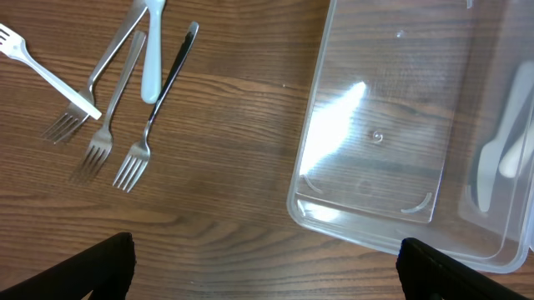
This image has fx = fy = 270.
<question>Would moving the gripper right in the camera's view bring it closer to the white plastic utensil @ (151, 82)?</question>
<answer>No.</answer>
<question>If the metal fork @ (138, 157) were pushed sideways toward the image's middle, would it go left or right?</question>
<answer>Right.</answer>
